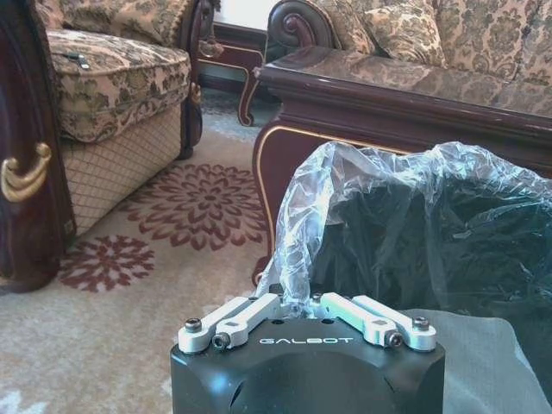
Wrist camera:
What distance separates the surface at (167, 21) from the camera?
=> 104.8 cm
